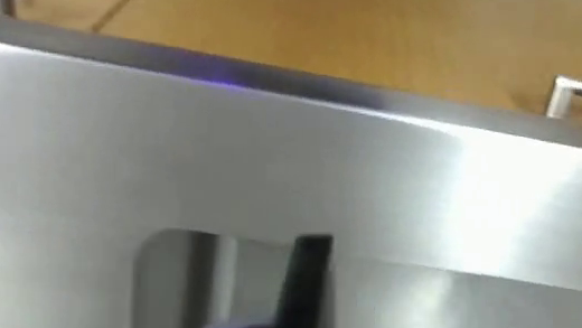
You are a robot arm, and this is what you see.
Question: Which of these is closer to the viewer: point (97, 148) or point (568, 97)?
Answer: Point (97, 148) is closest.

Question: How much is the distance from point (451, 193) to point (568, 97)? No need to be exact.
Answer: Around 12 cm, point to point.

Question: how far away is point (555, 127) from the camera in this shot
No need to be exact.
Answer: Somewhere near 37 cm.

